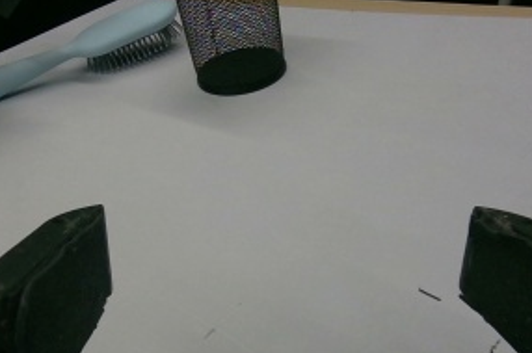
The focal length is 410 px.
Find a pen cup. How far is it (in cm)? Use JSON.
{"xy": [227, 8], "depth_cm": 29.9}
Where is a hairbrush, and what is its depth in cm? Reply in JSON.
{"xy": [134, 34], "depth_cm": 40.8}
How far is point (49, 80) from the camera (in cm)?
44.1
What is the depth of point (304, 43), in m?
0.401
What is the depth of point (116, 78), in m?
0.415
